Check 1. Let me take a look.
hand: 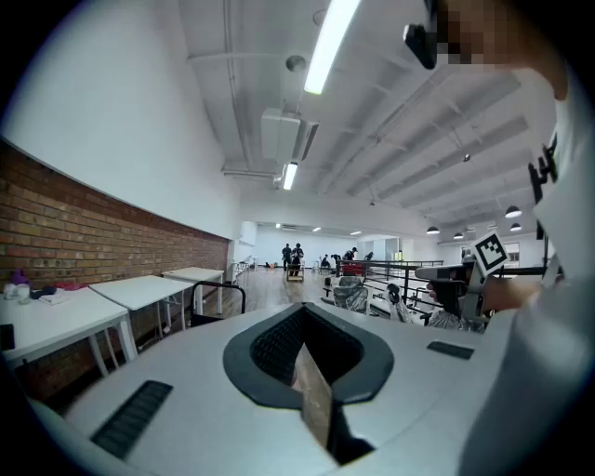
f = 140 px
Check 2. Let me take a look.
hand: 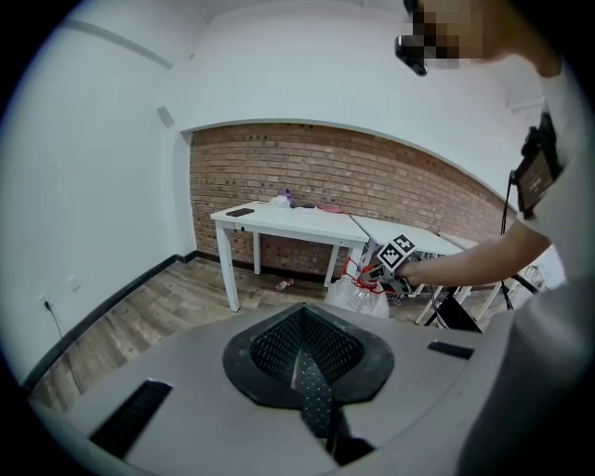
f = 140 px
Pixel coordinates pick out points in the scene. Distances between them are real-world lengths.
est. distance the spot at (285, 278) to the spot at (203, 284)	81 centimeters
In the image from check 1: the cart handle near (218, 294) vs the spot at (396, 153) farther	the spot at (396, 153)
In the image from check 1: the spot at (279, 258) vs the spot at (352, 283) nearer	the spot at (352, 283)
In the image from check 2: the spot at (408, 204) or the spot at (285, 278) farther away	the spot at (285, 278)
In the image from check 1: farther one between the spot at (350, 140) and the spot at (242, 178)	the spot at (242, 178)
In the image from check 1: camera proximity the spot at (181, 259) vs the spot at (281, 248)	the spot at (181, 259)
